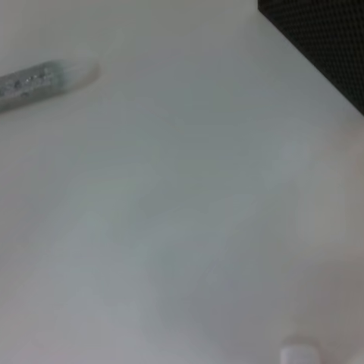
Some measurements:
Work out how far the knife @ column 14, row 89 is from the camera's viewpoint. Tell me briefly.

It's roughly 21.3 centimetres from the lens.

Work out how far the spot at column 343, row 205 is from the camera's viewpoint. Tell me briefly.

It's roughly 19.3 centimetres from the lens.

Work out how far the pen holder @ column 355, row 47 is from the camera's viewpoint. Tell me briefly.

It's roughly 15.7 centimetres from the lens.

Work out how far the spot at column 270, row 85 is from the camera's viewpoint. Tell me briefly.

It's roughly 20.4 centimetres from the lens.

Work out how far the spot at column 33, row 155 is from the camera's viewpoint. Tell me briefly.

It's roughly 22.0 centimetres from the lens.

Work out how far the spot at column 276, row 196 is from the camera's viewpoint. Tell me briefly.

It's roughly 19.8 centimetres from the lens.

